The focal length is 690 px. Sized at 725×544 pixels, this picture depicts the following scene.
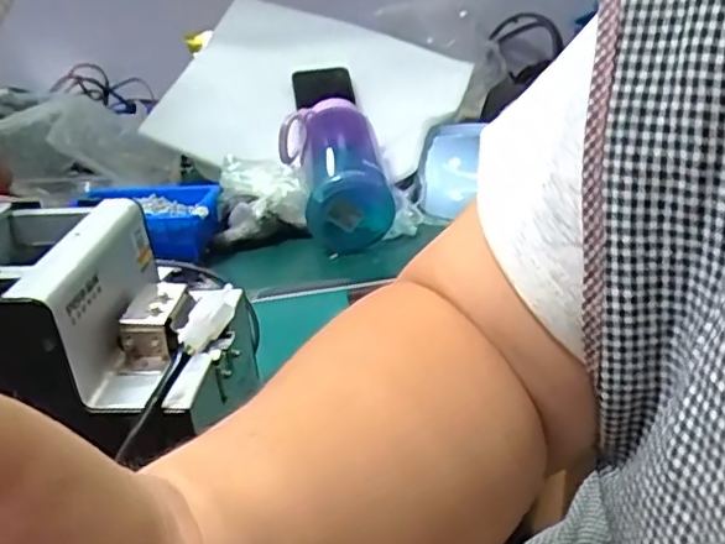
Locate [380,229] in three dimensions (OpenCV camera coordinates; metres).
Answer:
(0.018, -0.043, 0.694)

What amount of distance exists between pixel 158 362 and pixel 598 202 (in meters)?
0.253

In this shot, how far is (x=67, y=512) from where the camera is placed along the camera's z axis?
111mm

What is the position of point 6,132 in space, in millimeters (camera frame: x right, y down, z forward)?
(-450, -176, 875)

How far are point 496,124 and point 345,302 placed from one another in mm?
329

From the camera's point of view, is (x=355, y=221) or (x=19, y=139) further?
(x=19, y=139)

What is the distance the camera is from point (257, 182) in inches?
29.34

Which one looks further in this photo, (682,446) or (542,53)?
(542,53)

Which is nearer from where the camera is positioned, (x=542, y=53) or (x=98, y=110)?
(x=98, y=110)

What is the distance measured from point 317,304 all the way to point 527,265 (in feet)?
1.229

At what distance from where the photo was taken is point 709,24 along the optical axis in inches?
8.17

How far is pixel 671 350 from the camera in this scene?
0.807ft

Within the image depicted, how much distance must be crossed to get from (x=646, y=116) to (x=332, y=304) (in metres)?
0.421

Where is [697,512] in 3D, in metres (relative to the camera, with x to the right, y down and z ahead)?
(0.103, 0.074, 0.213)

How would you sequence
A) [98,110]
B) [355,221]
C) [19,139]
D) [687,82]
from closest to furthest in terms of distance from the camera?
[687,82]
[355,221]
[19,139]
[98,110]

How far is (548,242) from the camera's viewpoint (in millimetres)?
256

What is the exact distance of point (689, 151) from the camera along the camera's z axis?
0.214 m

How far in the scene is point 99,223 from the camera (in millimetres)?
402

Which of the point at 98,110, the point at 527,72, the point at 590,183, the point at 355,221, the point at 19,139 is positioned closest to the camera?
the point at 590,183

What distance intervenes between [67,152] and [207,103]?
0.246m

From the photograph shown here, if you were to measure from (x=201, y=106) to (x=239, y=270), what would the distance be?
411 millimetres

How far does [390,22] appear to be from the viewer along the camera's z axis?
3.166 feet

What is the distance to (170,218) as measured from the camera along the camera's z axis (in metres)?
0.672
